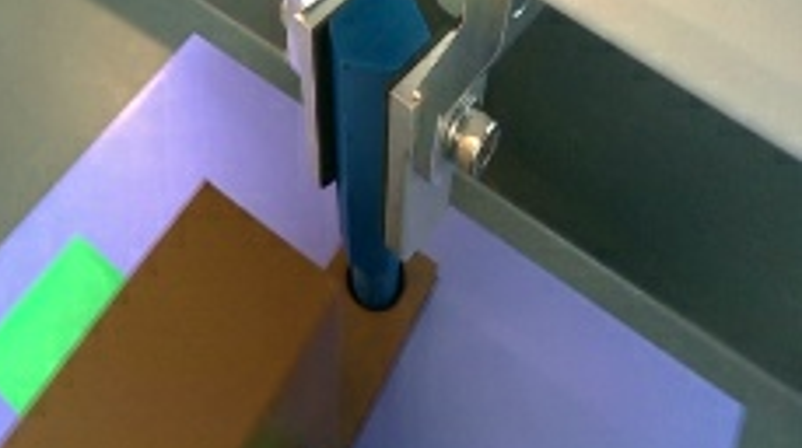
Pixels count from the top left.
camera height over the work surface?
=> 0.210 metres
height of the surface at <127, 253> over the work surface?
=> 0.053 metres
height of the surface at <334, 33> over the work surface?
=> 0.128 metres
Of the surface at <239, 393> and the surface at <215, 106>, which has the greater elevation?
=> the surface at <239, 393>
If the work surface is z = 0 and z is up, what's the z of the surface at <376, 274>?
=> 0.075 metres
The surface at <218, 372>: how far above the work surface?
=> 0.131 metres
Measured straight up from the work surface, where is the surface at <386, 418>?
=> 0.054 metres
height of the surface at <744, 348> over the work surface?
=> 0.000 metres
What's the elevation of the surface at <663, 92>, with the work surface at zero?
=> 0.061 metres
